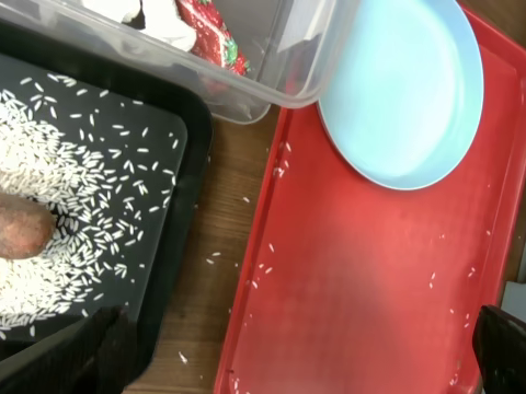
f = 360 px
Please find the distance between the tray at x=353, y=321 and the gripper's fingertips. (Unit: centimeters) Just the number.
24.8
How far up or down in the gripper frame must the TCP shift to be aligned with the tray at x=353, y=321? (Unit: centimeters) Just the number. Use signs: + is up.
-17.3
